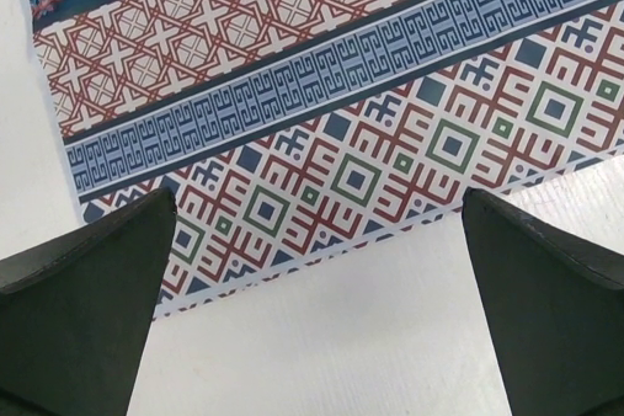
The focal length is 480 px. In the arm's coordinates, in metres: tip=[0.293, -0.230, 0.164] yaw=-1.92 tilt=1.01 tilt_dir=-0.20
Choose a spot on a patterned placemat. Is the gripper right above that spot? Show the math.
Patterned placemat: at (483, 15)
Spot straight below the gripper: (377, 197)
Offset right in the picture ≈ 0.066 m
Offset up in the picture ≈ 0.109 m
Picture right, in the arm's axes = (cos(yaw), sin(yaw)) = (cos(-1.92), sin(-1.92)) = (-0.342, -0.940)
Picture up, in the arm's axes = (-sin(yaw), cos(yaw)) = (0.940, -0.342)
Move = offset right × picture right + offset up × picture up = 0.066 × (-0.342, -0.940) + 0.109 × (0.940, -0.342) = (0.080, -0.099) m
Target = tip + move = (0.293, -0.230) + (0.080, -0.099) = (0.373, -0.329) m
Length of the move = √(0.080² + (-0.099)²) = 0.127 m
Lined up (within 0.02 m)? 0.127 ≥ 0.02, so no
